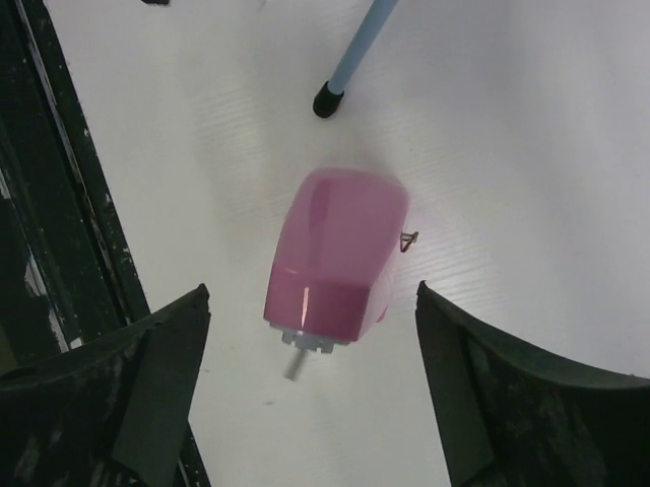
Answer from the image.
Pick the nearer of the point at (135, 26) and the point at (65, 416). the point at (65, 416)
Distance, the point at (100, 197) to the point at (392, 312), in meters? A rough figure will do. roughly 0.29 meters
Can you tell how far the point at (565, 52) is from the camera, in meters? A rough figure will do. roughly 0.30 meters
Depth estimate for the point at (100, 197), please. Answer in meters. A rough figure will do. roughly 0.37 meters
What's the depth to the point at (392, 312), in meters? A rough figure will do. roughly 0.35 meters
